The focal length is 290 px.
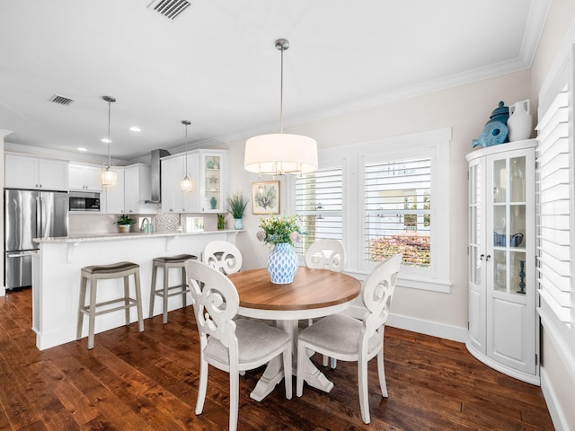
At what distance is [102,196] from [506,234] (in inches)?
276

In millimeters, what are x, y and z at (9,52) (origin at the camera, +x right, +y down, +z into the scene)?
(-2254, -1322, 2350)

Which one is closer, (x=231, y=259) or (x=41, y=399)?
(x=41, y=399)

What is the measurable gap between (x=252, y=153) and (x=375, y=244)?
1.98 m

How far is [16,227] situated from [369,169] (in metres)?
5.69

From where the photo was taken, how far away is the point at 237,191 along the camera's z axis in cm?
474

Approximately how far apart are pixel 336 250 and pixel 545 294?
5.03ft

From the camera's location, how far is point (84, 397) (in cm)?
200

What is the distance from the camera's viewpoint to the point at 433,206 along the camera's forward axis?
2961 millimetres

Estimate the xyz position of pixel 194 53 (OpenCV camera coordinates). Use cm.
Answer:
(-77, -134, 240)

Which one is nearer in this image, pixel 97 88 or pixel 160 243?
pixel 97 88

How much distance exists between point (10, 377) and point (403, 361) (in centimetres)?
314

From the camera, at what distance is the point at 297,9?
1893 mm

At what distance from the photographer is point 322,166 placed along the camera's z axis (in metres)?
3.74

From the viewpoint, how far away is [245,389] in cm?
209

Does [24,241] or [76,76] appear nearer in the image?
[76,76]

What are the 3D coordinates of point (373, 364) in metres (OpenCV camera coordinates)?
(0.73, 1.27, 2.47)

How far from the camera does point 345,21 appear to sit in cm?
201

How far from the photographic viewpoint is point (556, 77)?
1.61 metres

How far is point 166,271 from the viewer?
11.1ft

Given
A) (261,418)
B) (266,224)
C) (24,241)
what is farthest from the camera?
(24,241)

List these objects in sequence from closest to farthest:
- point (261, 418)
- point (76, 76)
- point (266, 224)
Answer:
point (261, 418)
point (266, 224)
point (76, 76)

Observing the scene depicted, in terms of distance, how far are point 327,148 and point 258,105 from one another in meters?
1.01
